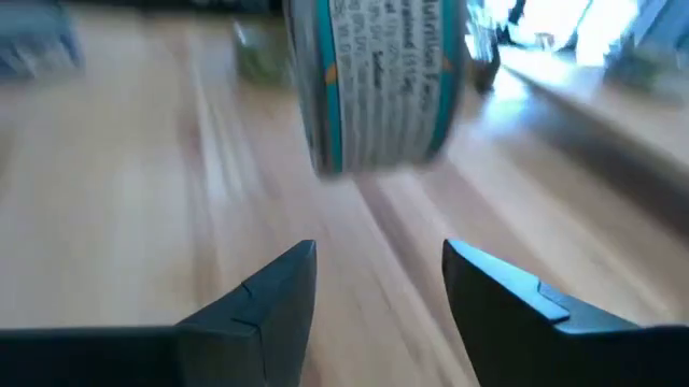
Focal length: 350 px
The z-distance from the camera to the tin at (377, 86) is 0.084 meters.
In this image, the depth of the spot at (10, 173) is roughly 0.182 meters.
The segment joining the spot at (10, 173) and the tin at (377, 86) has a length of 0.211 meters.
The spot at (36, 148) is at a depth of 0.200 meters.
